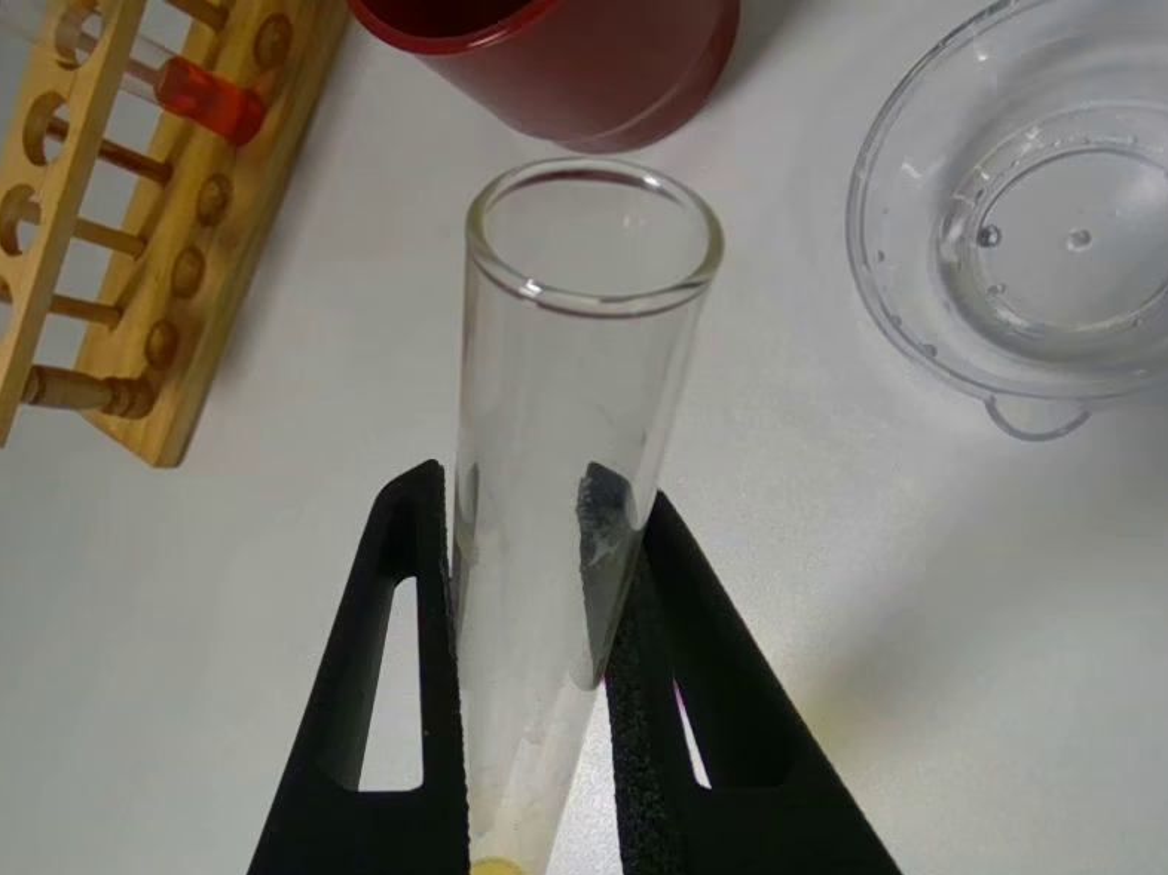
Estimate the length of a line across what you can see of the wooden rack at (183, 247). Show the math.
True size ≈ 9.1 cm
Edge pixels: (1, 163), (258, 257)
Size in pixels = sqrt((258 - 1)^2 + (257 - 163)^2) = 274 px
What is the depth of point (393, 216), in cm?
32.7
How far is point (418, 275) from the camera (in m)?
0.322
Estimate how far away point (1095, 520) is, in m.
0.220
